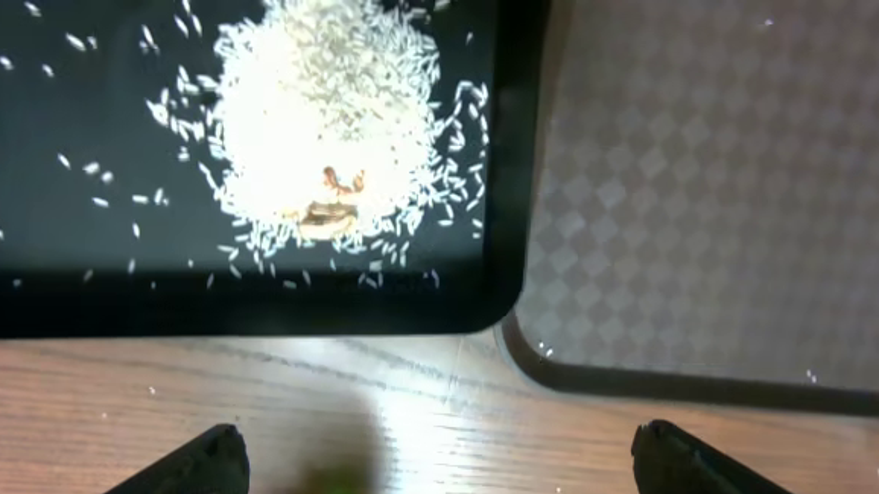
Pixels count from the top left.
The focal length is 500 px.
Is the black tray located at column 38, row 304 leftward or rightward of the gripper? left
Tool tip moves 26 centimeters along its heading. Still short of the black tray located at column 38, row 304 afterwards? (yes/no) No.
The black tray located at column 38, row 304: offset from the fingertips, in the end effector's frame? Left: 18.0 centimeters / down: 3.7 centimeters / forward: 12.1 centimeters.
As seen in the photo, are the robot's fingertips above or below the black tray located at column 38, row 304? Below.
